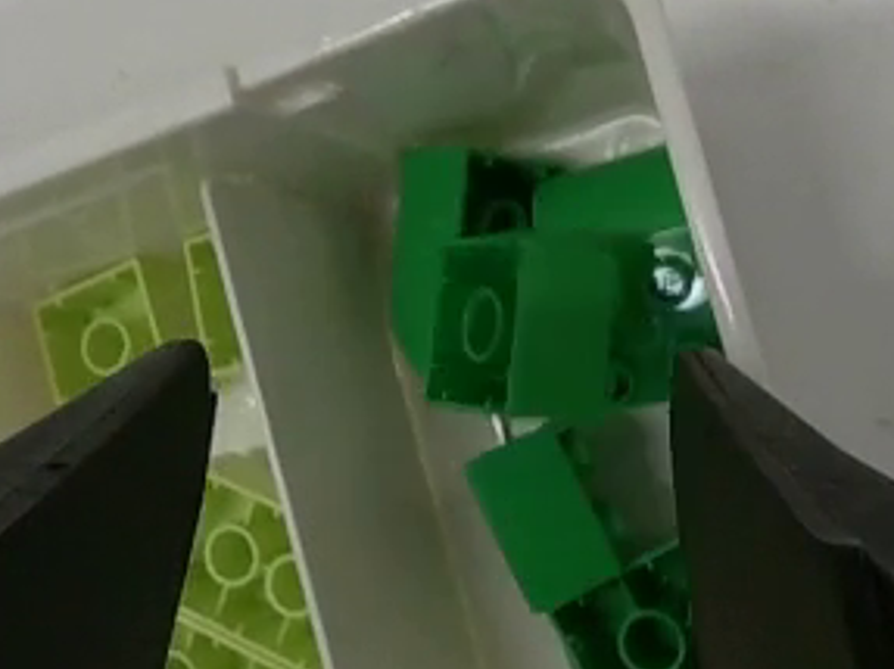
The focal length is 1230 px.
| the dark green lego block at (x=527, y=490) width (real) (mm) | 20 |
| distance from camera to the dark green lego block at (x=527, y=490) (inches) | 9 |
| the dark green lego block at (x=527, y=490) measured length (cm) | 3 |
